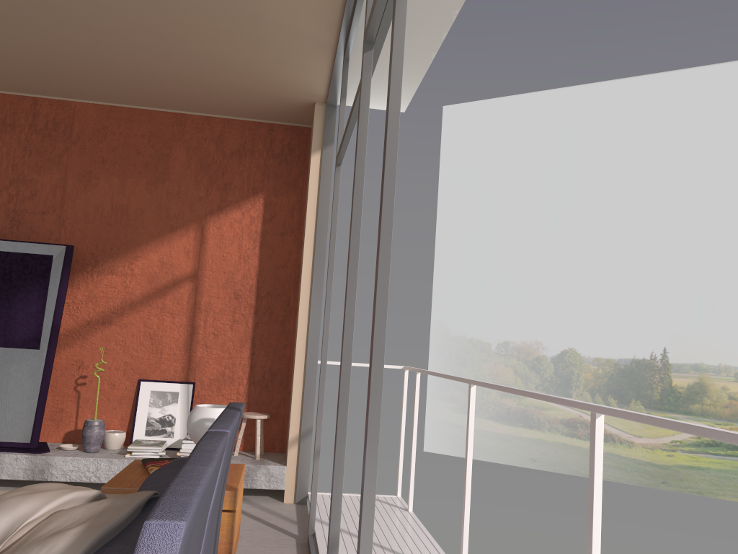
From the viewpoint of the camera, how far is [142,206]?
5489mm

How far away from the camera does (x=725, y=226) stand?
61.0 ft

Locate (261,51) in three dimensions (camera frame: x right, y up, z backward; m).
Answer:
(-0.73, 1.53, -4.35)

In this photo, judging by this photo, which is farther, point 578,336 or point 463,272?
point 463,272

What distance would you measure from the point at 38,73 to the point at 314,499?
3.85 meters

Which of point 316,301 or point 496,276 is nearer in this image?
point 316,301

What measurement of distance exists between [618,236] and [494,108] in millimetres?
6480

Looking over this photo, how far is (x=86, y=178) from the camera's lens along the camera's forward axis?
5448 millimetres

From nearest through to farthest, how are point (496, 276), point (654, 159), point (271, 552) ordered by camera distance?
1. point (271, 552)
2. point (654, 159)
3. point (496, 276)

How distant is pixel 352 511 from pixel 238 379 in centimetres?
162

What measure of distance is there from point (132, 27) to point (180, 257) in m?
1.99

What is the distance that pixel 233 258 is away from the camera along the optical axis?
5.55 metres

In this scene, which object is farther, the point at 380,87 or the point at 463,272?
the point at 463,272

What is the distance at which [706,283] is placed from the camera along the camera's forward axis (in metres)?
18.7

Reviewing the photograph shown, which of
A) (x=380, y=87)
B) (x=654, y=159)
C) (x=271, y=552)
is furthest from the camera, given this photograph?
(x=654, y=159)

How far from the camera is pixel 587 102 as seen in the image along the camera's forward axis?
21.2 m

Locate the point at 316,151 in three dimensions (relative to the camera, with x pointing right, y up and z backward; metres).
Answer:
(-0.42, 1.01, -5.15)

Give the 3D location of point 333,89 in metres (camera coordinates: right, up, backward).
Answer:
(-0.27, 1.42, -4.84)

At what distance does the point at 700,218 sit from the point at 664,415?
5916 mm

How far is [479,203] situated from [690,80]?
24.7ft

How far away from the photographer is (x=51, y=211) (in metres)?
5.38

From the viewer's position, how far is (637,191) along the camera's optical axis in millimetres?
19988

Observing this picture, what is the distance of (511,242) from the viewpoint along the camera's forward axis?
21.9 m
